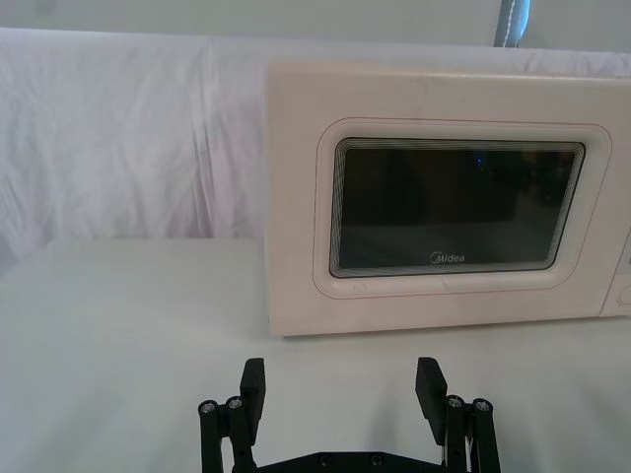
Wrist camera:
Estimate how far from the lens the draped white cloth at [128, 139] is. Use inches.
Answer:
It's roughly 24.5 inches from the lens.
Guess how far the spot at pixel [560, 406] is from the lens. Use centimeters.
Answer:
It's 31.4 centimeters away.
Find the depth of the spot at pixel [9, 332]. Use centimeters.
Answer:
Roughly 39.1 centimeters.
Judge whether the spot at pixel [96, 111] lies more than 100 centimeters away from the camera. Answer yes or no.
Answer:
no
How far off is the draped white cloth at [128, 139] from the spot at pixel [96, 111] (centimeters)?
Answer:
6.0 centimeters or so.
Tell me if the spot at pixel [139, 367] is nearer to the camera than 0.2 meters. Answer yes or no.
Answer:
no
